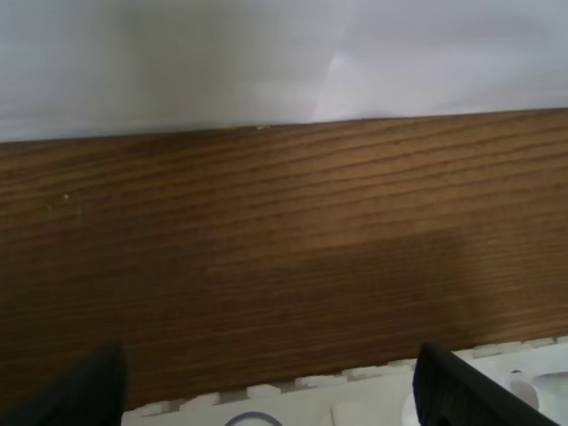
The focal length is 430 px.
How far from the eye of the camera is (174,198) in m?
0.240

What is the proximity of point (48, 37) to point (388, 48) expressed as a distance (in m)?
0.167

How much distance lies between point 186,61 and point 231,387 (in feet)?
0.541

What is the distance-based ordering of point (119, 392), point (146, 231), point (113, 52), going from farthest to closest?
point (146, 231) → point (113, 52) → point (119, 392)

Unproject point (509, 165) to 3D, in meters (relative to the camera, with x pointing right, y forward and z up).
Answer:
(0.142, 0.273, 0.030)

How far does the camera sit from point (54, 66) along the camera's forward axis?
8.15 inches

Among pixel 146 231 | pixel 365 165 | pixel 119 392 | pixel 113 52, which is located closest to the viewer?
pixel 119 392

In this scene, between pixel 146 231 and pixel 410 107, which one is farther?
pixel 410 107

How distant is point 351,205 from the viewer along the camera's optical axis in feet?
0.821

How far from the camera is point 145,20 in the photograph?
0.190 meters

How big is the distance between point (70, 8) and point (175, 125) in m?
0.089

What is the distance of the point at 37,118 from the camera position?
23.5cm

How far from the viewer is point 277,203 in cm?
24.5

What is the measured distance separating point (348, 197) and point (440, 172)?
0.063 metres

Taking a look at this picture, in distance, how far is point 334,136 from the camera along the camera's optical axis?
266mm

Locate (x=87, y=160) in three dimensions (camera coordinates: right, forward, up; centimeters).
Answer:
(-11.4, 24.3, 3.1)

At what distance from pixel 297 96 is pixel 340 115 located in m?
0.035

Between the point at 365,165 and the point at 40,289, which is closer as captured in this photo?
the point at 40,289

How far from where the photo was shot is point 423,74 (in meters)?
0.248

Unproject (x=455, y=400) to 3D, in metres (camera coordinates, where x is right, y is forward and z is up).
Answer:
(0.028, 0.071, -0.031)

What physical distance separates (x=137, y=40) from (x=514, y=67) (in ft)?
0.693

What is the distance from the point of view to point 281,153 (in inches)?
10.12

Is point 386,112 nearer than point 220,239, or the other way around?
point 220,239
